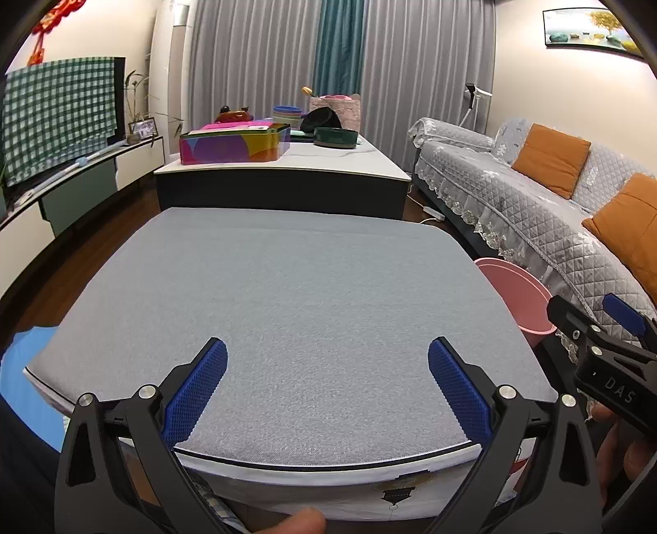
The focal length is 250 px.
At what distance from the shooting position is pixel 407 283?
369 millimetres

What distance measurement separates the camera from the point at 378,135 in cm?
208.4

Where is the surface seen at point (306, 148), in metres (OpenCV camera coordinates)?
(-0.068, -0.352, 0.689)

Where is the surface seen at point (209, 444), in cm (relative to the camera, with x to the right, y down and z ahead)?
(-10.3, 15.2, 16.0)

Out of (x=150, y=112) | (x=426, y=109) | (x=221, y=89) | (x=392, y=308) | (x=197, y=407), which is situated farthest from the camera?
(x=426, y=109)

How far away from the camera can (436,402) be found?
0.214 metres

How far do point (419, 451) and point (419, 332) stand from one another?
14.8 centimetres

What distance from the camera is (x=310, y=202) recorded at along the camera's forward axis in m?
0.521

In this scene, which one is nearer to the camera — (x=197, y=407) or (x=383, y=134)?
(x=197, y=407)

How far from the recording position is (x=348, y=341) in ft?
0.900

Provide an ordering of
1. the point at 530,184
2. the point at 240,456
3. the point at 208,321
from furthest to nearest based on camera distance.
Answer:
the point at 530,184
the point at 208,321
the point at 240,456

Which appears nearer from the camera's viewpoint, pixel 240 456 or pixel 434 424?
pixel 240 456

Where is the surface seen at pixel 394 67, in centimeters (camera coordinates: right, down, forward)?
(58.9, -179.0, 167.7)

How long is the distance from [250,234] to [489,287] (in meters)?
0.434

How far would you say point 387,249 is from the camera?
44.3cm

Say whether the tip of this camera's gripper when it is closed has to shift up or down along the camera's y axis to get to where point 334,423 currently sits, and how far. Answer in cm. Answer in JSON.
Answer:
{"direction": "down", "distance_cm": 10.4}

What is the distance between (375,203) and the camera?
0.525m

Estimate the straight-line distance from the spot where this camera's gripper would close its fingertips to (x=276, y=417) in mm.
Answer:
127

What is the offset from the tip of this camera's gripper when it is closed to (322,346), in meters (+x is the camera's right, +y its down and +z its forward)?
(-0.007, 0.050, 0.136)

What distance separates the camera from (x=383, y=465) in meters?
0.163

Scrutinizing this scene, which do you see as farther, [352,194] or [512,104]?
[512,104]

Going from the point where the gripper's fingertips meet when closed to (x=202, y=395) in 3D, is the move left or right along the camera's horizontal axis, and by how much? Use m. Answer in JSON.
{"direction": "left", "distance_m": 0.048}

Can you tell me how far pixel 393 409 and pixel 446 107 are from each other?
2588 mm

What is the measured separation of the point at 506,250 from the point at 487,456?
3.187 ft

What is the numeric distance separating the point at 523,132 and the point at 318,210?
1831 millimetres

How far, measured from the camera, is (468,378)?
74mm

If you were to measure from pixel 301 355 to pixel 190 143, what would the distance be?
522 mm
